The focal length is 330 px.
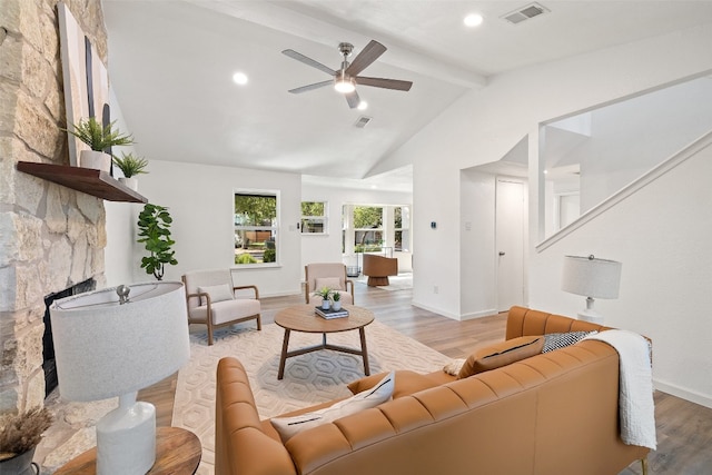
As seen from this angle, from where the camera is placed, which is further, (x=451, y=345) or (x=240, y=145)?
(x=240, y=145)

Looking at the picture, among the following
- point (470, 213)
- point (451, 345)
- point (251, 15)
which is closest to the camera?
point (251, 15)

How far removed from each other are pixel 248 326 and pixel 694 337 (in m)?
4.65

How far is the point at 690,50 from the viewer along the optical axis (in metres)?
2.75

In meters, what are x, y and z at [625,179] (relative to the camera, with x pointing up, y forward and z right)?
(0.79, 4.51, 3.70)

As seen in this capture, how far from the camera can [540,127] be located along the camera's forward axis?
387cm

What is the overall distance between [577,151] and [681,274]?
2866mm

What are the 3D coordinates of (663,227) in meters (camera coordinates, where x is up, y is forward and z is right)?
(0.09, 2.79, 2.62)

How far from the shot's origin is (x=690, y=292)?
265 centimetres

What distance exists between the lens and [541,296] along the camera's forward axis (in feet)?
12.4

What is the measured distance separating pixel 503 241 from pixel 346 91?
12.1 feet

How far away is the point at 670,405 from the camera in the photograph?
2555 mm

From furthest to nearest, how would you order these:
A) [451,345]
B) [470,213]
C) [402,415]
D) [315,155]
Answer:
[315,155] → [470,213] → [451,345] → [402,415]

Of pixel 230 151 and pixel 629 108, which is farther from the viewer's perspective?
pixel 230 151

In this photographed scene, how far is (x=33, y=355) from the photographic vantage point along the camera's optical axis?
1375 millimetres

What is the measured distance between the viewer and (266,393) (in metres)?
2.75

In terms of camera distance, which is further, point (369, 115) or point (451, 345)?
point (369, 115)

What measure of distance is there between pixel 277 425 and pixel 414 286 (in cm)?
491

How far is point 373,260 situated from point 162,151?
4.74 m

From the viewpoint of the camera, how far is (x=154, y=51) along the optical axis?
10.9 feet

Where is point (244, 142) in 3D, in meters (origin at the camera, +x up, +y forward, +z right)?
(1.54, 5.36, -1.82)

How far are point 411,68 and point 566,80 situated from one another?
66.3 inches

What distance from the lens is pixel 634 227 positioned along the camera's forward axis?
297 cm
